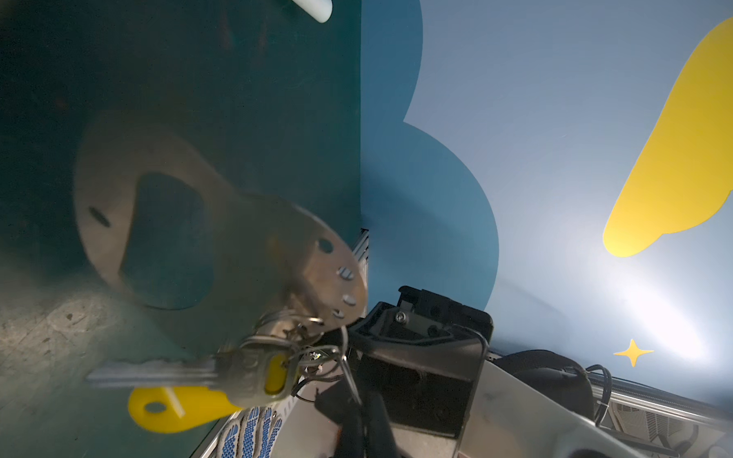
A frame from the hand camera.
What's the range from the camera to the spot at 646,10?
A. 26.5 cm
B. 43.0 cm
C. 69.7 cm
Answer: B
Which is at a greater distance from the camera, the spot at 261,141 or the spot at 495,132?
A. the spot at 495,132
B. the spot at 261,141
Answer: A
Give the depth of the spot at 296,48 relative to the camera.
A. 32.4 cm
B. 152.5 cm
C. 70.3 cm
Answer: A
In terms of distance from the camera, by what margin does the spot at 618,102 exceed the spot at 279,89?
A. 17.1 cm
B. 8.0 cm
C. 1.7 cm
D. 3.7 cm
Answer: A
